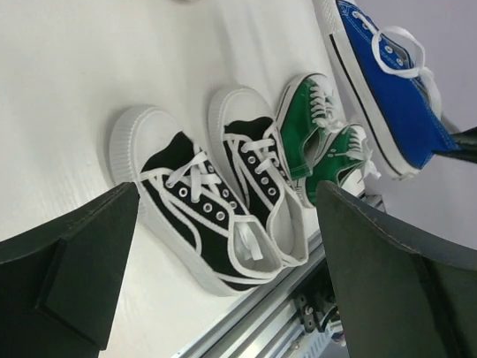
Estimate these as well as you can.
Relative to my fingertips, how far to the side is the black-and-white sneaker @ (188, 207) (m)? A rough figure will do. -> It's 0.04m to the left.
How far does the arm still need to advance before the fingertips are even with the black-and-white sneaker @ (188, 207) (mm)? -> Estimated 95mm.
